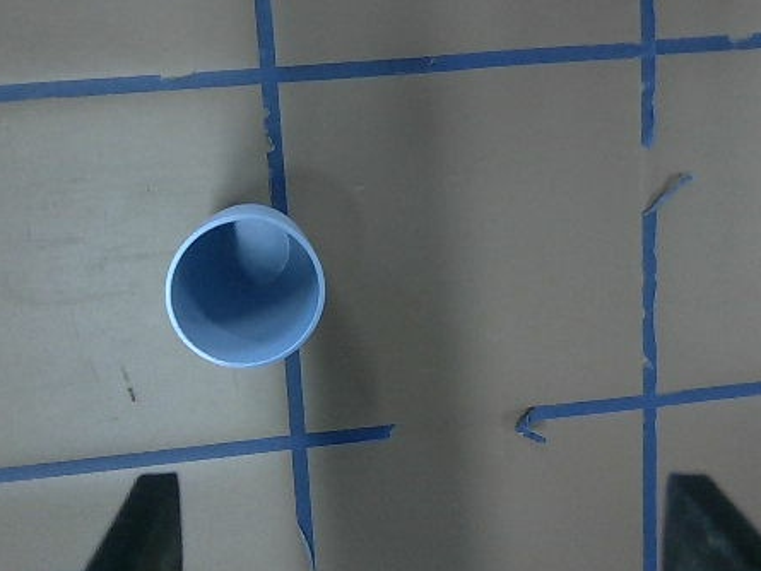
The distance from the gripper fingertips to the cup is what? 35 cm
